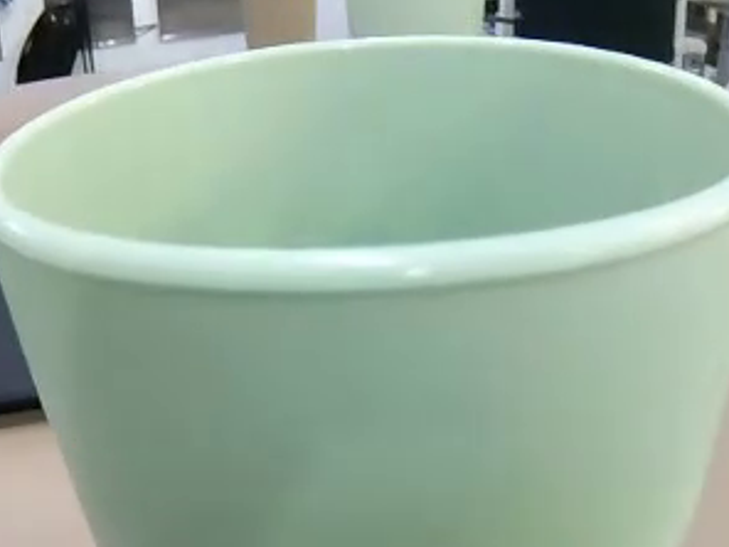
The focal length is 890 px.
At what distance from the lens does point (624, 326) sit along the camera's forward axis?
62 mm

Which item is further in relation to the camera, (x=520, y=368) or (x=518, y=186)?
(x=518, y=186)

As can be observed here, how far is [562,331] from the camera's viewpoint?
6.0cm

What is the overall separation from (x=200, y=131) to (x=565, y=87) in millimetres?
47

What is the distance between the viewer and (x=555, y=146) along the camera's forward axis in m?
0.11

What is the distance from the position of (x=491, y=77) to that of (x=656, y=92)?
25 millimetres

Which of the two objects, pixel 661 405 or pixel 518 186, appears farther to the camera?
pixel 518 186

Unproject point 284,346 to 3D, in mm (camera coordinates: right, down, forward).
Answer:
(-5, 5, 59)

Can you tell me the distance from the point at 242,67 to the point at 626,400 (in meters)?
0.07

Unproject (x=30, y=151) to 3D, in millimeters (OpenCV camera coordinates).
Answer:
(-36, -14, 92)

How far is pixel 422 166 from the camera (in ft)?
0.41

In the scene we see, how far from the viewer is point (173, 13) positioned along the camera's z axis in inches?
152.45

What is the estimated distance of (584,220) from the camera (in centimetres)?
11.3

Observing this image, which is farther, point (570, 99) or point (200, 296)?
point (570, 99)

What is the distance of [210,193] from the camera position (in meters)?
0.12

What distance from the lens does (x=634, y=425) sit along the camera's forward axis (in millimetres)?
67

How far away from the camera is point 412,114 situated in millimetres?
123

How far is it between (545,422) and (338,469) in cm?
1.5

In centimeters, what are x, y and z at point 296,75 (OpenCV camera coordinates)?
(-0.9, -2.7, 12.1)

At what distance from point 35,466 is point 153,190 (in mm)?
259
